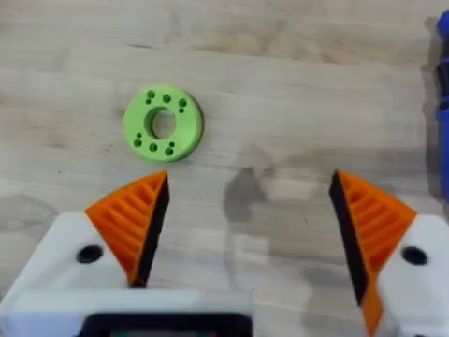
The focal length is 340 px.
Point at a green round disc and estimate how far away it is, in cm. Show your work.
Position in the image: (161, 97)
Edges: (123, 124), (202, 124)
Span in pixels = 202 - 123 = 79 px
Physical span ≈ 9.1 cm
Depth = focal length × physical span / span in pixels = 340 × 9.1 / 79 = 39.2 cm
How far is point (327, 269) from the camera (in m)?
0.381
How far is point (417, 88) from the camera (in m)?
0.378
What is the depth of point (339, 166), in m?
0.384
